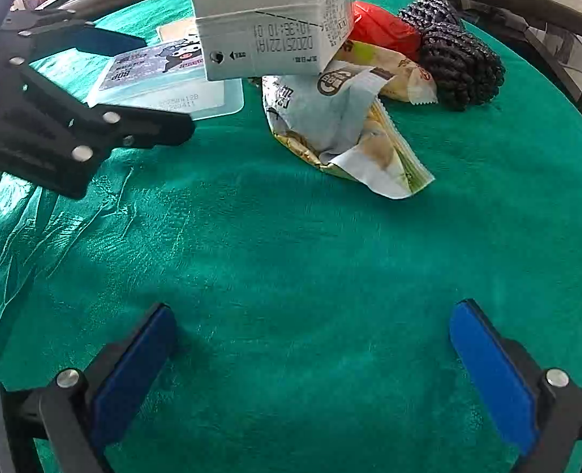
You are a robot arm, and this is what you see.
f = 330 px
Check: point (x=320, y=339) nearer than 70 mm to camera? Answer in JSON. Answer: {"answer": false}
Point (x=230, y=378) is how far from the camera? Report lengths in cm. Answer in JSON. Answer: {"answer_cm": 10.1}
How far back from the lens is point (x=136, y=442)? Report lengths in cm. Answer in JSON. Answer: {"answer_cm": 8.8}
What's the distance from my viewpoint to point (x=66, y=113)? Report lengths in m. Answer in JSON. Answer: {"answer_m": 0.101}
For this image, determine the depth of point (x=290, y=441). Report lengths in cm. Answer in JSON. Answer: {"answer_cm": 8.9}
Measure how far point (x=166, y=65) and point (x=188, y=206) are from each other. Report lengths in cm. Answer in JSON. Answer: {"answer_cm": 8.6}
